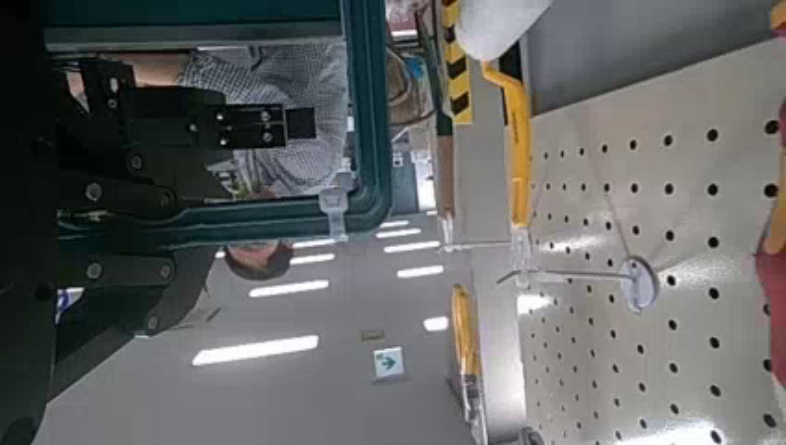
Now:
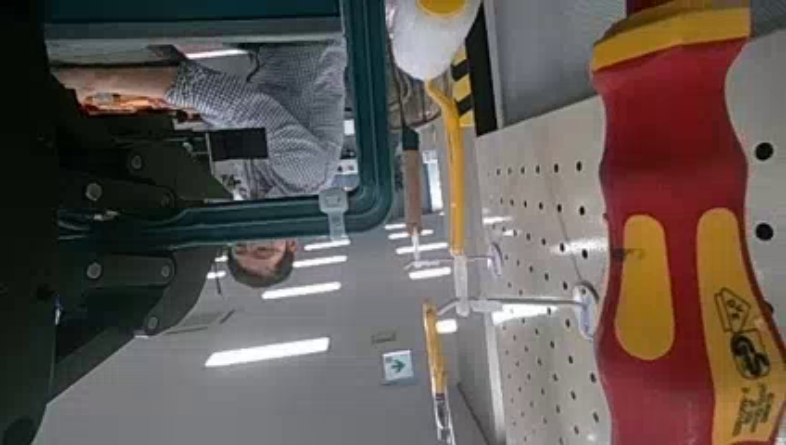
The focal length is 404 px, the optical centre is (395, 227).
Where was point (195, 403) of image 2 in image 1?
[182, 402]
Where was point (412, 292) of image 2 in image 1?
[402, 290]
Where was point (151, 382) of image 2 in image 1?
[136, 381]
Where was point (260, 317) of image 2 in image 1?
[248, 315]
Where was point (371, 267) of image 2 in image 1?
[361, 265]
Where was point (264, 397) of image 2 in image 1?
[253, 395]
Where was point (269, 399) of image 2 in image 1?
[258, 397]
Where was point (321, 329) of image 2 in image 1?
[310, 326]
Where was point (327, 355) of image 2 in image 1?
[316, 352]
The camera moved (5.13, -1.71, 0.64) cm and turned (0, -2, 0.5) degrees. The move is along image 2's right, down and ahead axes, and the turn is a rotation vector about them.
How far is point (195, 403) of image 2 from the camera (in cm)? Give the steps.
In image 1: (182, 402)
Lens distortion: small
Corrected for the turn = (182, 402) rotated by (0, 2, -0.5) degrees = (201, 401)
Shift in x = 201 − 195 = 6 px, too small to triangulate
Estimated depth ≈ 345.9 cm
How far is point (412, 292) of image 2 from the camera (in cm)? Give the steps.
In image 1: (402, 290)
Lens distortion: small
Corrected for the turn = (402, 290) rotated by (0, 2, -0.5) degrees = (417, 290)
Shift in x = 417 − 412 = 5 px, too small to triangulate
Estimated depth ≈ 416.2 cm
